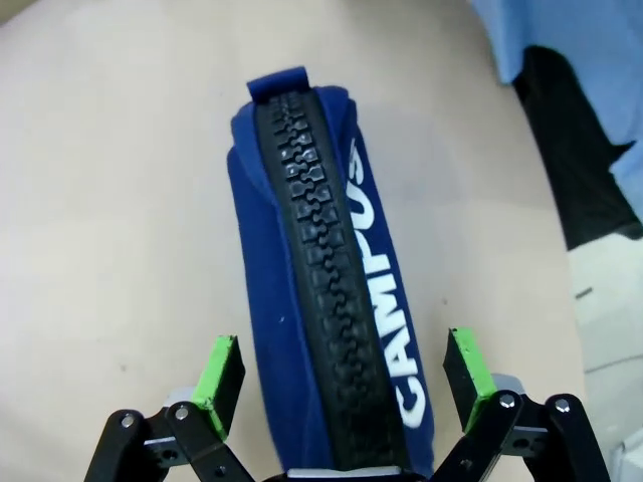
Out of the pouch at x=322, y=251 and pixel x=231, y=101, which one is the farther away? Return JSON.

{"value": "pixel x=231, y=101"}

What's the depth of pixel x=465, y=343 in this frame in cm? Return JSON.

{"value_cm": 11.8}

How far is pixel x=176, y=119 away from the pouch at x=322, y=251 in cm? Return JSON.

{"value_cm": 17.3}

